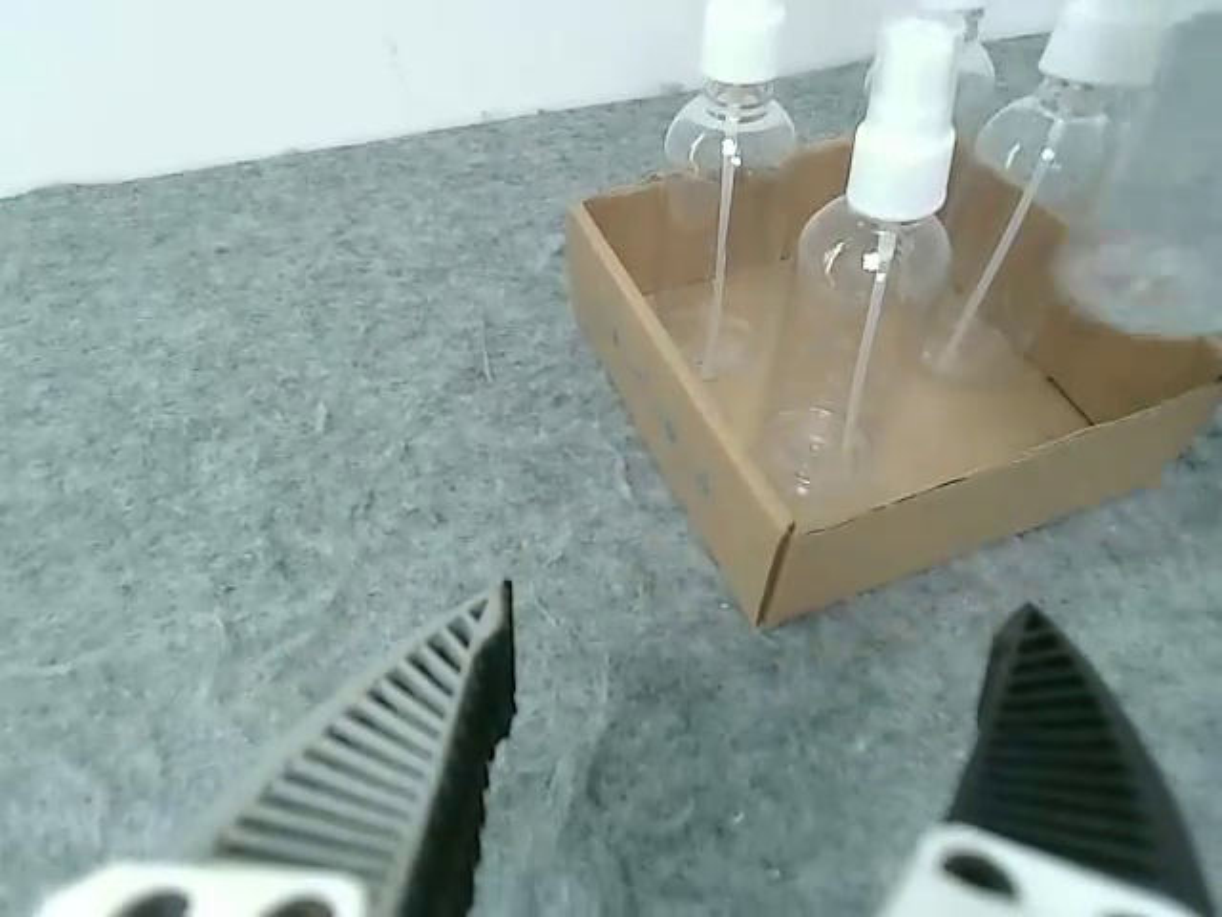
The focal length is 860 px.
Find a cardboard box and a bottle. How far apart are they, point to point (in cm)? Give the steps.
Cardboard box: pixel (936, 511), depth: about 23.2 cm
Bottle: pixel (871, 268), depth: about 21.7 cm
Offset across the image: about 6.6 cm
Depth offset = 23.2 - 21.7 = 1.5 cm
Total distance = sqrt(offset across the image^2 + depth offset^2) = sqrt(6.6^2 + 1.5^2) = 6.8 cm
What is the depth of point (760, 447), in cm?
29.3
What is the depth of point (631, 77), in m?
0.437
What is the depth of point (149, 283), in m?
0.350
